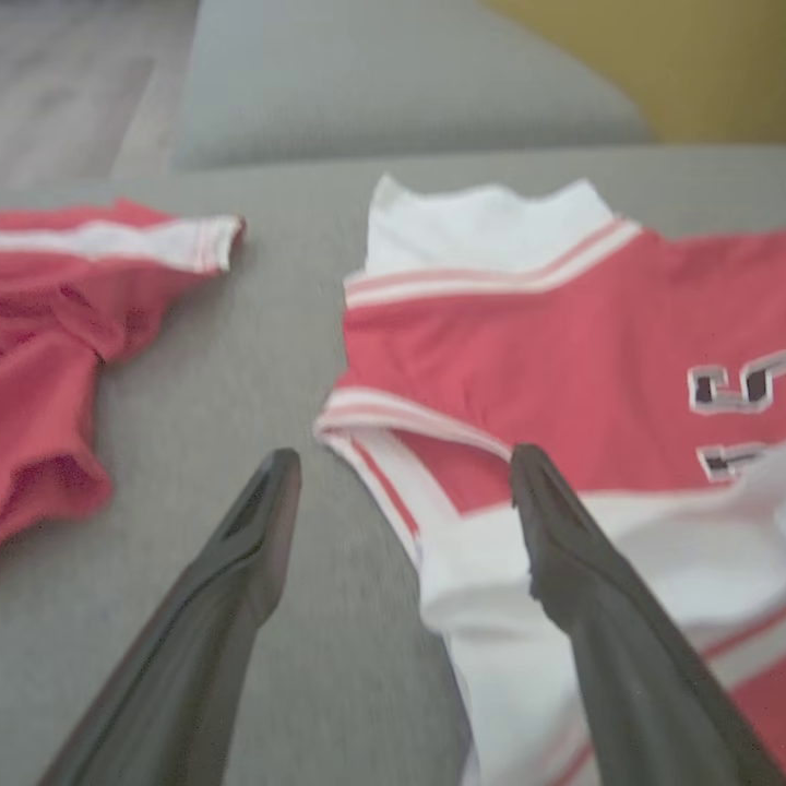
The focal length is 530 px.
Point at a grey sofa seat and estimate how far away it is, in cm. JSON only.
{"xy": [328, 78], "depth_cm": 58.0}
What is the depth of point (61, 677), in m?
0.145
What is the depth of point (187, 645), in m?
0.063
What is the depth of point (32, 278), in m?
0.211
